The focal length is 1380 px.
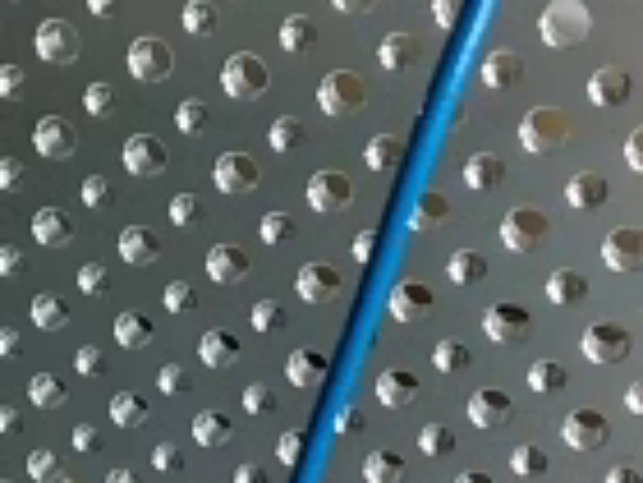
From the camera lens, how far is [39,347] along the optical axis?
12.29 inches

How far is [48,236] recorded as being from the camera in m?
0.303

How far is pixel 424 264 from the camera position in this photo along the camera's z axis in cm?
28.3

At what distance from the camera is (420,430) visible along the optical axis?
29.5 centimetres

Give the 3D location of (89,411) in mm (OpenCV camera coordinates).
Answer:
(-53, 39, 314)

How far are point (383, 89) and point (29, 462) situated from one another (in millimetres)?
126

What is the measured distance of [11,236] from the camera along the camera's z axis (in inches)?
11.98

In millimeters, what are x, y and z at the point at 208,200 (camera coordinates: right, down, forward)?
(-23, -9, 290)

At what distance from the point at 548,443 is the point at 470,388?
2.0 cm

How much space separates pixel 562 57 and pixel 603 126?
1.5 centimetres

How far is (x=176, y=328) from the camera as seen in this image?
30.1 centimetres

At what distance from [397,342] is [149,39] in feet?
0.262

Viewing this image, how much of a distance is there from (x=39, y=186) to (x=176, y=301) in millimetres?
38

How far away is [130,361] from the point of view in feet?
1.008

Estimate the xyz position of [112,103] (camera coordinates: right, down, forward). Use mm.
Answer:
(-43, -28, 290)

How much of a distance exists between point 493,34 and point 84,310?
0.108 meters

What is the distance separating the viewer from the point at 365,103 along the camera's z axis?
0.275 metres

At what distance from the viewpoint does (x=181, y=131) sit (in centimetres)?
28.7
